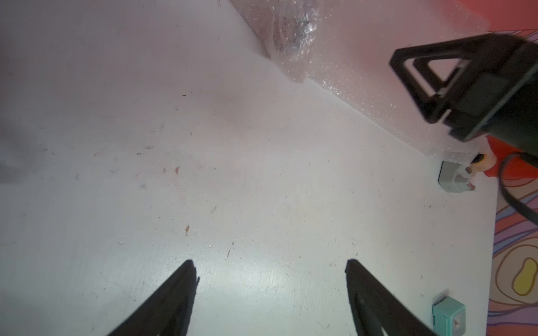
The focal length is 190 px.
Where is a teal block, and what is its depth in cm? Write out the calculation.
Location: (449, 317)
Opposite edges: (432, 315), (465, 315)
Span in the image = 465 - 432 = 33 px
Real span ≈ 6.5 cm
Distance from the camera = focal length · real span / span in the image = 190 · 6.5 / 33 = 37.4 cm
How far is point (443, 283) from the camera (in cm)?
40.7
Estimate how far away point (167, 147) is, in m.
0.202
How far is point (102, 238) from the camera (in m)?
0.180
